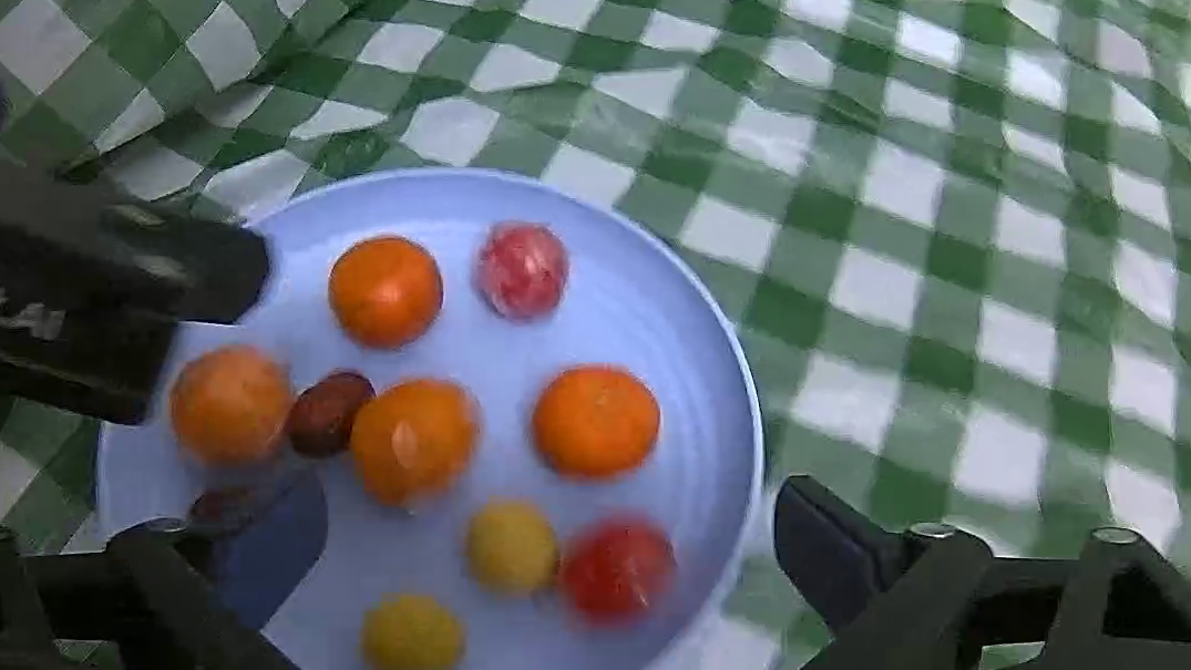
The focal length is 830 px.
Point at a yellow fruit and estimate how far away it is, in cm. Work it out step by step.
Position in the image: (512, 547)
Edges: (464, 547), (558, 547)
Apparent size = 558 - 464 = 94 px
True size ~ 2.6 cm
Distance from the camera = focal length * true size / apparent size = 830 * 2.6 / 94 = 23.0 cm
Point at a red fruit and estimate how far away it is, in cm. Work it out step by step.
Position in the image: (617, 569)
Edges: (566, 602), (668, 541)
Apparent size = sqrt((668 - 566)**2 + (602 - 541)**2) = 119 px
True size ~ 3.2 cm
Distance from the camera = focal length * true size / apparent size = 830 * 3.2 / 119 = 22.3 cm
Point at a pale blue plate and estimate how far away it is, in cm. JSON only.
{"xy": [704, 346], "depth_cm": 26.0}
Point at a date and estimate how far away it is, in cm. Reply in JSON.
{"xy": [329, 414], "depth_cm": 23.7}
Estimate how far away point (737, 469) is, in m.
0.232
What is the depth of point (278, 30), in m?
0.348
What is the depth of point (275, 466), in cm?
24.4
